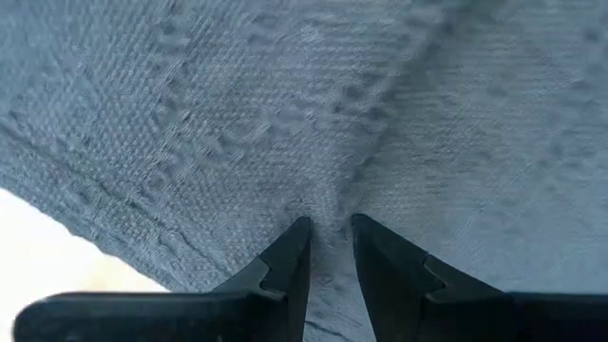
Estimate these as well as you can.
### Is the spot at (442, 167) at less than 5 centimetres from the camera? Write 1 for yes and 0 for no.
0

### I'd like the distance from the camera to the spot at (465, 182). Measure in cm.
Around 10 centimetres.

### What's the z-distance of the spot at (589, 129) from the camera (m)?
0.10 metres.

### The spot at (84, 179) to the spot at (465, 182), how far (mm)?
Estimated: 119 millimetres.

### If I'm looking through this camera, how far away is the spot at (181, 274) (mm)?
Its depth is about 104 millimetres.

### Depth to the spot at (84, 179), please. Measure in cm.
The camera is 9 centimetres from the spot at (84, 179).

